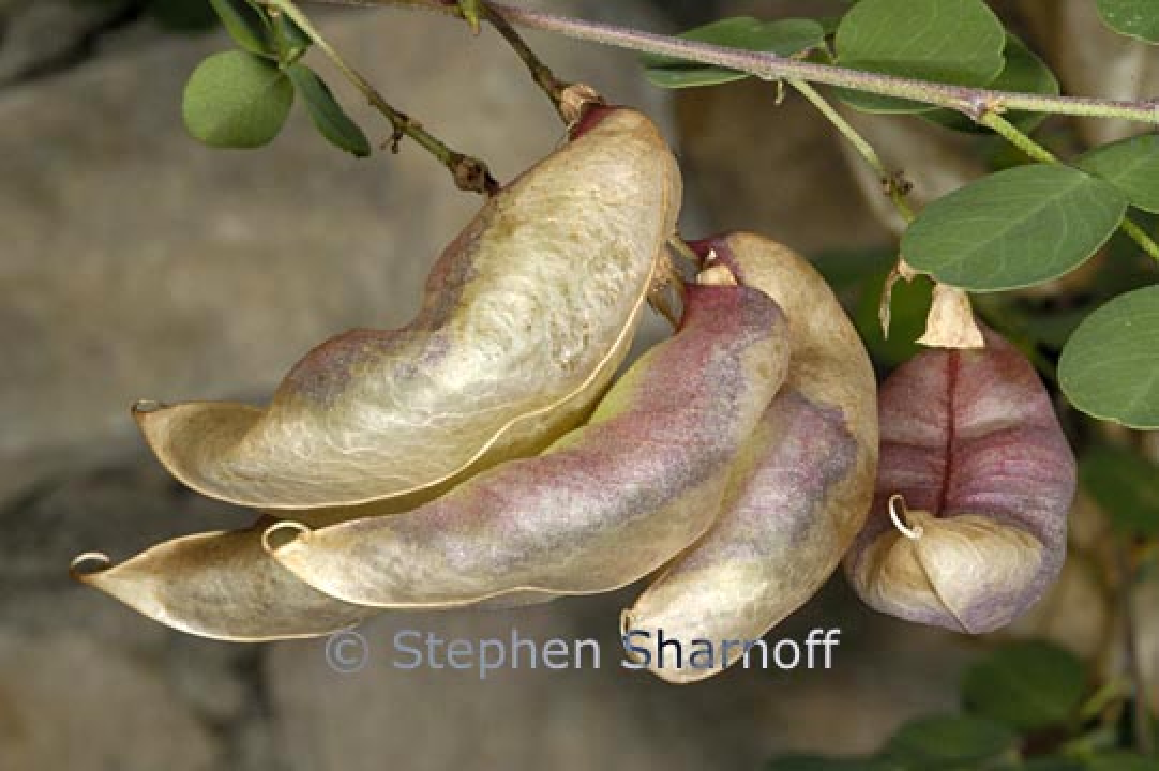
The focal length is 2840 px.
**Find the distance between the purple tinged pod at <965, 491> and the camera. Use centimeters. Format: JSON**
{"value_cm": 27.4}

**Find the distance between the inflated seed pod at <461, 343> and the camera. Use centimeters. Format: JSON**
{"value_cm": 24.4}

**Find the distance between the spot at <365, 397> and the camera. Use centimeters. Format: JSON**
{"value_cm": 24.5}

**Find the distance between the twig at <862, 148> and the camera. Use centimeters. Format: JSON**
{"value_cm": 27.6}

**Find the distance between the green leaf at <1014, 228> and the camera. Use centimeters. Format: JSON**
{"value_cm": 27.0}

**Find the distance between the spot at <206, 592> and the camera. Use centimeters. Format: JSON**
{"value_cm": 26.2}

